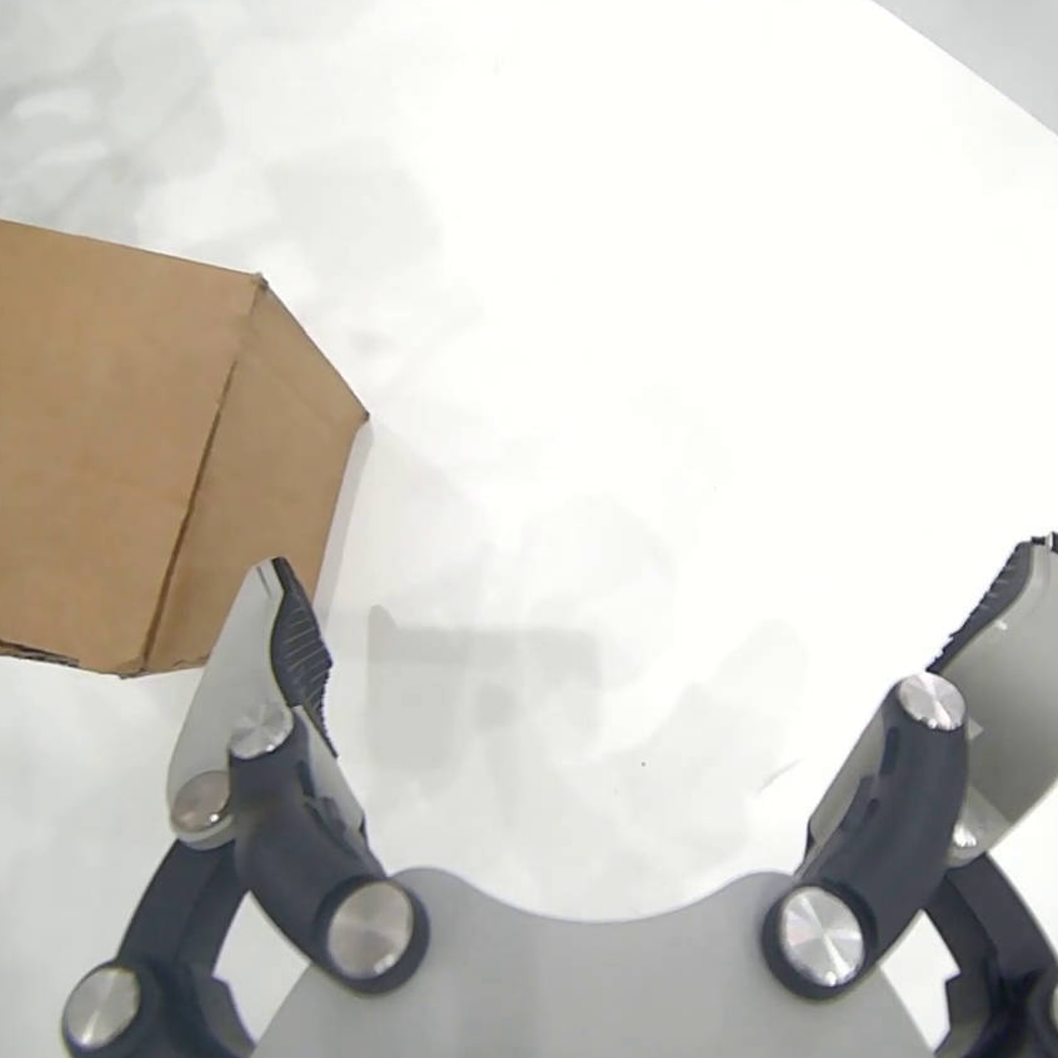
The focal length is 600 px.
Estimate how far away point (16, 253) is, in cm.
11.4
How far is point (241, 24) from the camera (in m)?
0.21
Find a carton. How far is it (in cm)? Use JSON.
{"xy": [80, 438], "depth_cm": 11.1}
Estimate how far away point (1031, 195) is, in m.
0.24
